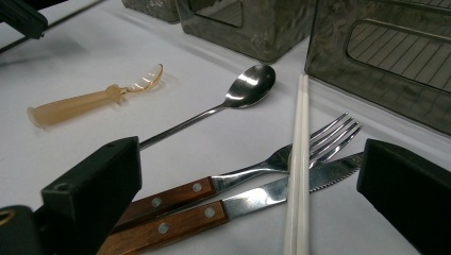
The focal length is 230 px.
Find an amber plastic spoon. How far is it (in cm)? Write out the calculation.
Pixel: (90, 104)
Edges: (31, 120), (161, 76)
Apparent size = sqrt((161 - 31)^2 + (120 - 76)^2) = 137 px
Real size ≈ 12.3 cm
Depth = focal length * real size / apparent size = 230 * 12.3 / 137 = 20.6 cm
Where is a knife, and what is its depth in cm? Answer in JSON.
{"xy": [255, 200], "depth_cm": 14.2}
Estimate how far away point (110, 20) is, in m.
0.378
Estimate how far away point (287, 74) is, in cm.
22.4
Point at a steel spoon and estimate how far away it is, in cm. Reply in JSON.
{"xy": [237, 98], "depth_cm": 19.9}
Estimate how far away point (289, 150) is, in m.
0.165
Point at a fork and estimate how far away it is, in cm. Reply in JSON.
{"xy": [282, 159], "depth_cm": 16.0}
